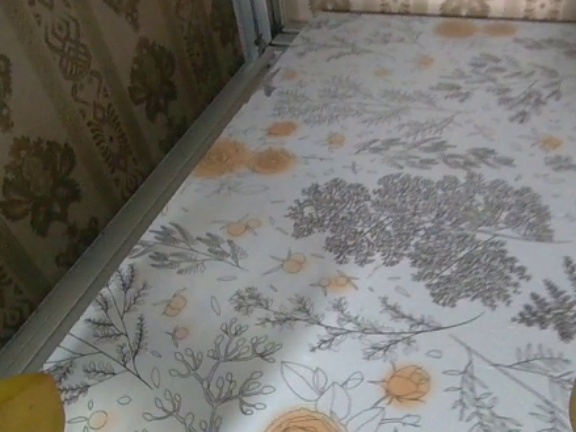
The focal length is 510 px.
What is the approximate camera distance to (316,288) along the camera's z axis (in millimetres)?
280

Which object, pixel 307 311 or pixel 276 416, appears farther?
pixel 307 311

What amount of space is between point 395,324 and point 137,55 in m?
0.303

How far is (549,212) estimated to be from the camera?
29.6 cm

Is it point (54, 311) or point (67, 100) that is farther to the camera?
point (67, 100)

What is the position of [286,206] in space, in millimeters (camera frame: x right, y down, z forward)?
(-1, -6, 330)

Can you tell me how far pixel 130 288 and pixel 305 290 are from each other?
0.333 feet

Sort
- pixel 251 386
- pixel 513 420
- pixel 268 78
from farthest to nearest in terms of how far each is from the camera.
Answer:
pixel 268 78
pixel 251 386
pixel 513 420

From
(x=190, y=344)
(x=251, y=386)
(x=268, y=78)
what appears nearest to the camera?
(x=251, y=386)

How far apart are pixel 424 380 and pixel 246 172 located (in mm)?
189

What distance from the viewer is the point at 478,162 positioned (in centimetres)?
33.6

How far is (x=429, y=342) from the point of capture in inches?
9.72

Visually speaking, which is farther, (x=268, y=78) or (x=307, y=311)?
(x=268, y=78)

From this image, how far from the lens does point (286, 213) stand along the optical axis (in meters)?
0.325

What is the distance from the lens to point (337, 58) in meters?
0.461

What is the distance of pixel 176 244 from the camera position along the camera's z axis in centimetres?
31.8

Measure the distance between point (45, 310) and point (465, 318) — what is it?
0.877ft

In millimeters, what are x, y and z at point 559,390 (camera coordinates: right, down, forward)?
(120, 77, 221)

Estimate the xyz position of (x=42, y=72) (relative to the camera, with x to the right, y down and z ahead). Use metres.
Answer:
(-0.161, -0.094, 0.337)

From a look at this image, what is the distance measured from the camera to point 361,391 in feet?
0.766

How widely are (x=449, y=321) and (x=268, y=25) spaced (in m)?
0.412

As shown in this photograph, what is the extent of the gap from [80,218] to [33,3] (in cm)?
15.1

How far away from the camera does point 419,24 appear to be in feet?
1.610
